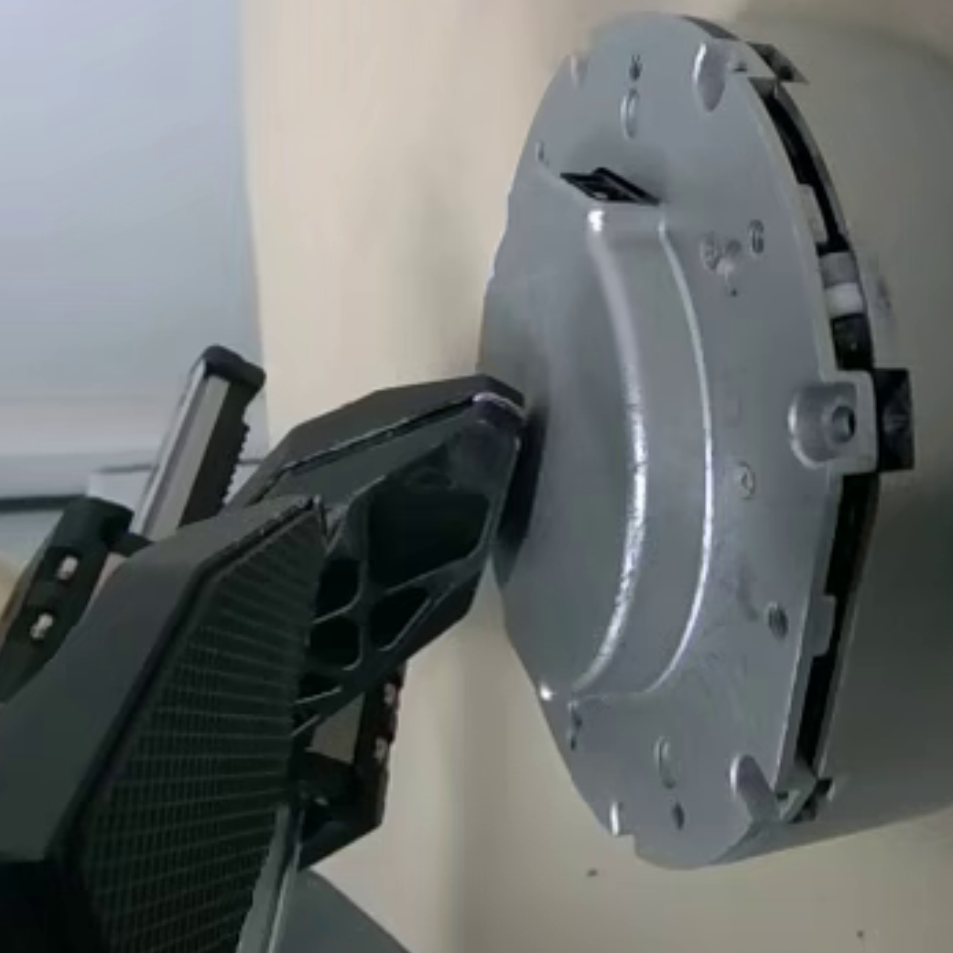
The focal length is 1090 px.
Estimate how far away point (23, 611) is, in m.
0.168
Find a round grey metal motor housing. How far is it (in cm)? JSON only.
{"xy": [946, 435], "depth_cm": 8.2}
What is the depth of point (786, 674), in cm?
8.5
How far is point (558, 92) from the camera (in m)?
0.130
